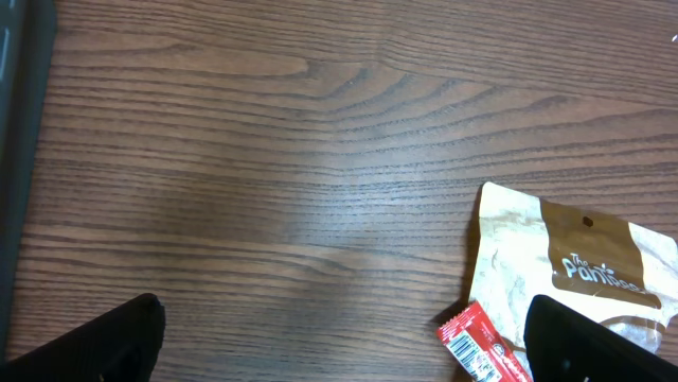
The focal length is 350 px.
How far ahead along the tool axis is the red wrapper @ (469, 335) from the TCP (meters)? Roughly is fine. 0.08 m
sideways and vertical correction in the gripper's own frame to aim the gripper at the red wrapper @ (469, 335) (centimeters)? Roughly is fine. right: 8 cm, down: 10 cm
